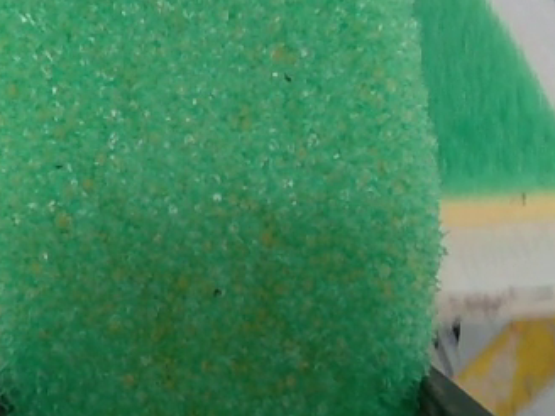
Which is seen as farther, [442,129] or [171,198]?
[442,129]

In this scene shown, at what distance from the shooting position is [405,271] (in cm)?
9.3

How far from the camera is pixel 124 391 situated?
3.42 inches

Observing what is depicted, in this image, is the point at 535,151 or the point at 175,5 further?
the point at 535,151

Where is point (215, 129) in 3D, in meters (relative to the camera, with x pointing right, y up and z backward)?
(-0.008, 0.010, -0.086)

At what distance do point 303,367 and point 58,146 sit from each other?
4.4 cm

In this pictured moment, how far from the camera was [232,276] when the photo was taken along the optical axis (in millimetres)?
88

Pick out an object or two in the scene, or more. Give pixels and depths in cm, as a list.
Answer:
- green sponge [188,180]: 8.6 cm

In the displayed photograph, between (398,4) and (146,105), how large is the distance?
0.123 ft

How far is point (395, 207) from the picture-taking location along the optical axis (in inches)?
3.54

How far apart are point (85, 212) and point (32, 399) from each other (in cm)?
2.6

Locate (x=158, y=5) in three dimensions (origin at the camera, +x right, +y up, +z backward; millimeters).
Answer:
(-16, 27, -87)

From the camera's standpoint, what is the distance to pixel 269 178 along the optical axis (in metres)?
0.087

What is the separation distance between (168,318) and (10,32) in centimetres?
4.4

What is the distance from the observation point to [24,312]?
84 mm

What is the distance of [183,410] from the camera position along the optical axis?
0.291ft

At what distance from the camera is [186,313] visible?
0.087m
